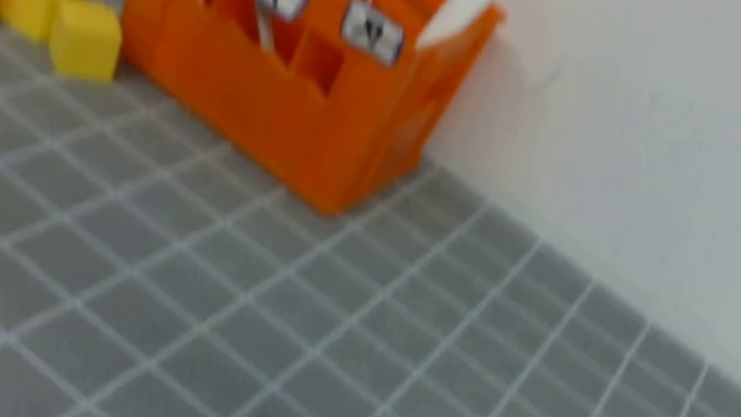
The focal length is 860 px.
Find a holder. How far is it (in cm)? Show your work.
Pixel: (299, 74)
Opposite edges: (153, 79), (463, 79)
Apparent size = 463 - 153 = 310 px
Actual size ≈ 20.4 cm
Distance = focal length · actual size / apparent size = 860 · 20.4 / 310 = 56.6 cm
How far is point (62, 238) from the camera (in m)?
0.445
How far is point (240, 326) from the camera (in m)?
0.454
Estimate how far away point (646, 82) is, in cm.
56.3
